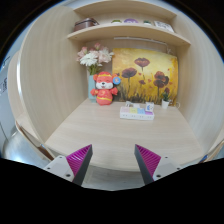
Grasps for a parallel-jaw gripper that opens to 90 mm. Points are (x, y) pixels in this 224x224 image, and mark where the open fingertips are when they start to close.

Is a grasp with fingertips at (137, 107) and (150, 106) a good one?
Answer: No

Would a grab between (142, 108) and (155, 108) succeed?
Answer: Yes

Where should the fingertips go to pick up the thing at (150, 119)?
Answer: [[142, 107], [156, 110]]

